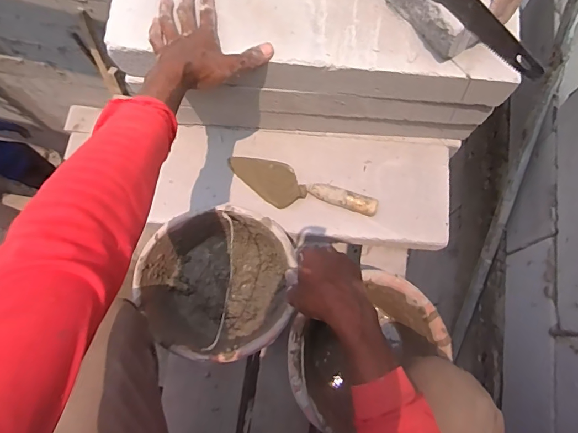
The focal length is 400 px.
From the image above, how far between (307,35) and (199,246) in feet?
1.34

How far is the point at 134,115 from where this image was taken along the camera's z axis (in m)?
0.41

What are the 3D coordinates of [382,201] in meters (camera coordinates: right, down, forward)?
(0.177, -0.028, 0.743)

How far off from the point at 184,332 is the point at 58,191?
1.472 feet

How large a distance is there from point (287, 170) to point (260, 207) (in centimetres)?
9.6

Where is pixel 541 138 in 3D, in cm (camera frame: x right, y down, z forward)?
(48.5, -15.0, 73.3)

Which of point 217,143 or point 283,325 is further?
point 217,143

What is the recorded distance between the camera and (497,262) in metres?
0.86

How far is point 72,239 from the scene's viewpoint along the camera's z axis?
306 millimetres

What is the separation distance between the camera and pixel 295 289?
508 mm

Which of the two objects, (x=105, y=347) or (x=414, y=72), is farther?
(x=414, y=72)

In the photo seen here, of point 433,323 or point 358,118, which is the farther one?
point 358,118

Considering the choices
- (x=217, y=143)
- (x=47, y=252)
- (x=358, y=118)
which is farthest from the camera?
(x=217, y=143)

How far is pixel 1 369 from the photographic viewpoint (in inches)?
9.15

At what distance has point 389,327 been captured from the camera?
28.84 inches

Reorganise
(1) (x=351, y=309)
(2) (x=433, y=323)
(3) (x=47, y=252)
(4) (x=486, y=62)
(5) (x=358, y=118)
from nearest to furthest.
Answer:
1. (3) (x=47, y=252)
2. (1) (x=351, y=309)
3. (4) (x=486, y=62)
4. (2) (x=433, y=323)
5. (5) (x=358, y=118)

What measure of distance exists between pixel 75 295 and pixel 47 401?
6.5cm

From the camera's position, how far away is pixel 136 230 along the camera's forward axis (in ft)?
1.26

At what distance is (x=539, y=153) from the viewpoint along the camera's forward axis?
2.411ft

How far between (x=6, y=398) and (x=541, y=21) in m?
1.03

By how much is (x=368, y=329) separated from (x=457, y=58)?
401 mm

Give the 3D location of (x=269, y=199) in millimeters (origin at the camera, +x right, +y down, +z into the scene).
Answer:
(-34, -31, 743)

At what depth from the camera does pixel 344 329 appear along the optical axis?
17.59 inches
